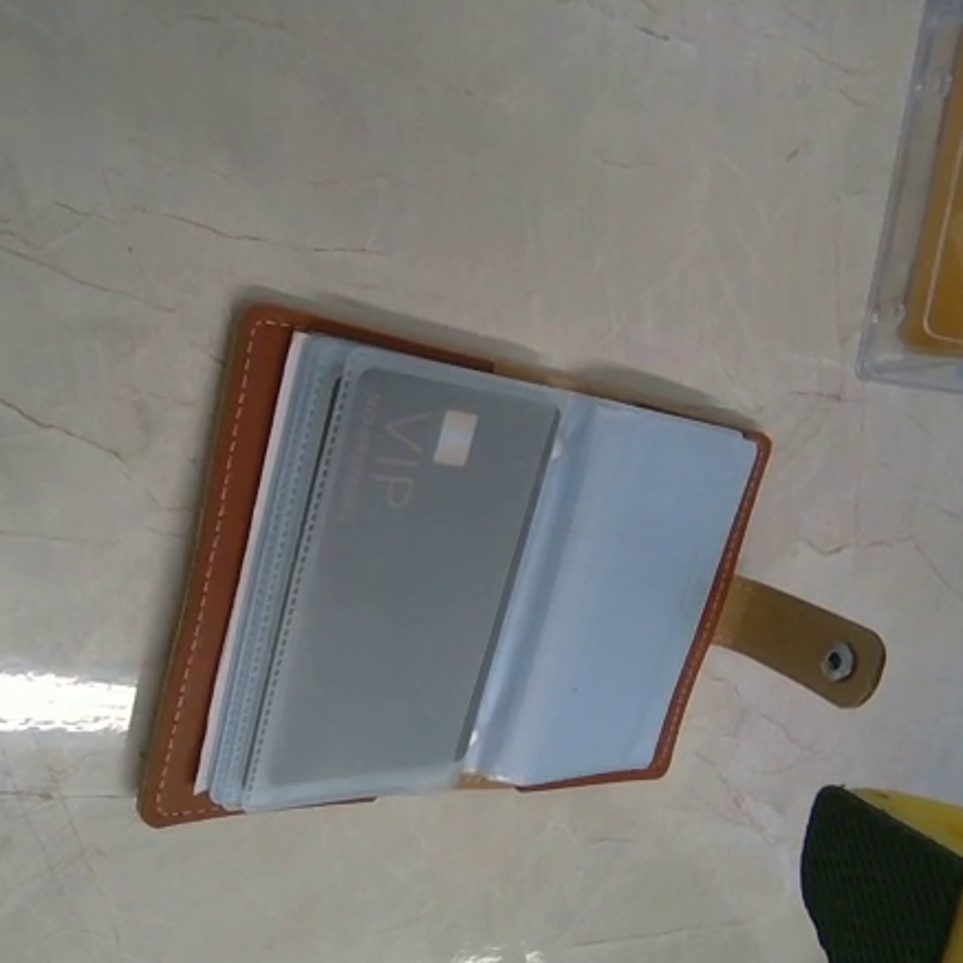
Prompt: distance from fingertips to the card holder at pixel [578, 626]?
[a] 74 millimeters
[b] 129 millimeters
Response: b

Prompt: left/right + up/down from the tool axis to the grey VIP card at pixel [433, 466]
Response: right by 11 millimeters and up by 3 millimeters

Prompt: How far does the grey VIP card at pixel [433, 466] lie from the point of view of this shot?
[a] 174 millimeters
[b] 289 millimeters
Response: a

